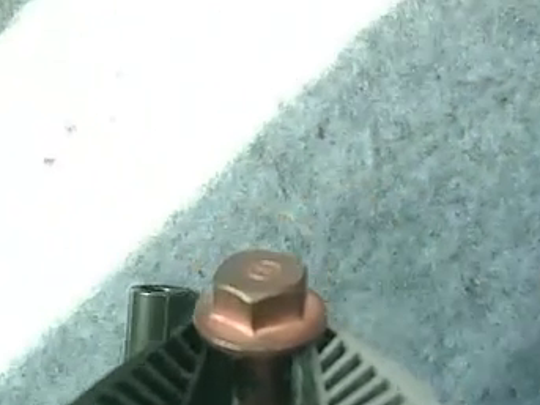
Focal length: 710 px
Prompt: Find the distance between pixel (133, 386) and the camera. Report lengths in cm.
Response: about 10.1 cm

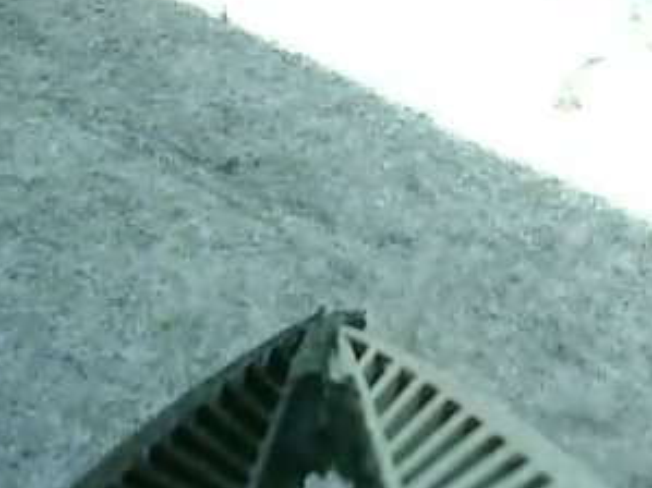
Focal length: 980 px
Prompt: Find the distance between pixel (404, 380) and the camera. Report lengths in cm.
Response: about 11.3 cm

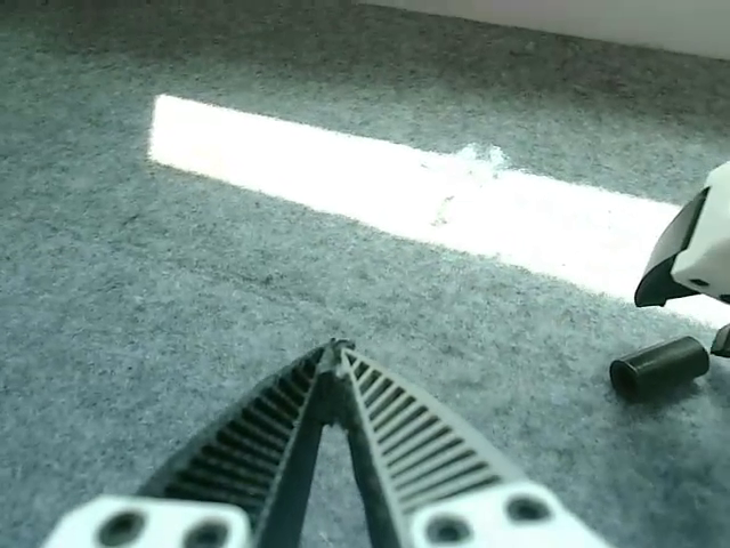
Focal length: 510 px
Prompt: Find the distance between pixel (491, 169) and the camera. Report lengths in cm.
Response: about 30.3 cm

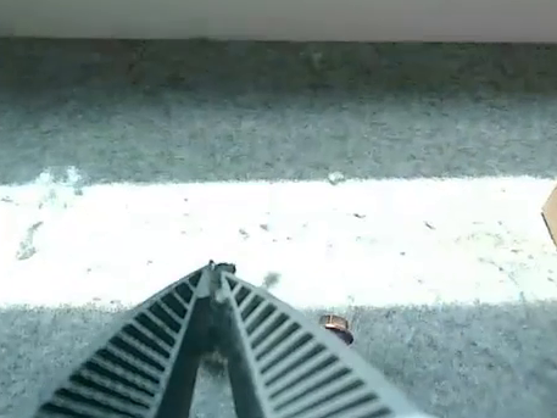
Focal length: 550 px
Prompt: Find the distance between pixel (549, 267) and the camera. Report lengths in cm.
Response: about 32.5 cm

